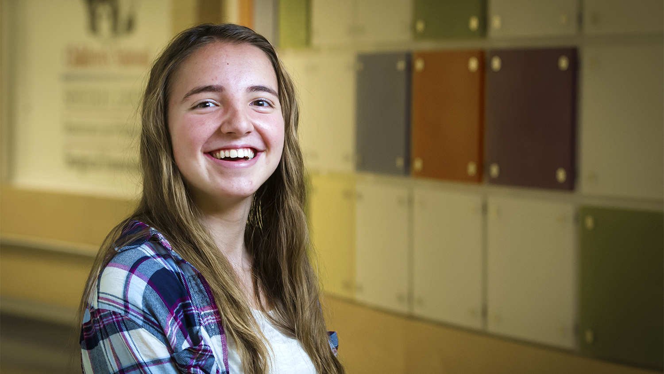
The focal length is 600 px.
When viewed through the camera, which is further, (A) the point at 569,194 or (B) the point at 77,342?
(A) the point at 569,194

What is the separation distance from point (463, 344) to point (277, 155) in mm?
2334

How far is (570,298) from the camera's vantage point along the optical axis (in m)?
2.90

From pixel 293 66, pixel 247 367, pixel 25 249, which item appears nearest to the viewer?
pixel 247 367

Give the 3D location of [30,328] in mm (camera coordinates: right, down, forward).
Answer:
(-2314, 1082, 4625)

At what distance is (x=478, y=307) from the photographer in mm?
3223

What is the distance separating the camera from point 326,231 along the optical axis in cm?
389

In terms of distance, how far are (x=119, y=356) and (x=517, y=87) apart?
2.49 metres

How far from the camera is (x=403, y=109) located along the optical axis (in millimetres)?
3455

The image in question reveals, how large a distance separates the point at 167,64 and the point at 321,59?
2.65 metres

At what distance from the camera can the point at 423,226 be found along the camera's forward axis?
340 centimetres

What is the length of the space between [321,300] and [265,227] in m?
0.27

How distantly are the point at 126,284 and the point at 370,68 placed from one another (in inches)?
109

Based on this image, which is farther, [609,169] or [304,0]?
[304,0]

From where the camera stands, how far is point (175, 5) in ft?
14.5

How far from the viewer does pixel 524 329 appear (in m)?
3.05

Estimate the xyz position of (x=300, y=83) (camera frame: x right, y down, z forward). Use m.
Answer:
(-0.20, -0.67, 3.89)

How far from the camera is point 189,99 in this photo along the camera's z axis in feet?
3.98

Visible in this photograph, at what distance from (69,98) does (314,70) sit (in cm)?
239

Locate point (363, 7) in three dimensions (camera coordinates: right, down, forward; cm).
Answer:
(18, -106, 357)

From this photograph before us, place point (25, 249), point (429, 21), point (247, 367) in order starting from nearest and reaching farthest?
1. point (247, 367)
2. point (429, 21)
3. point (25, 249)

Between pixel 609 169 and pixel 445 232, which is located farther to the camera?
pixel 445 232

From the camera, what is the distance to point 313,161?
155 inches
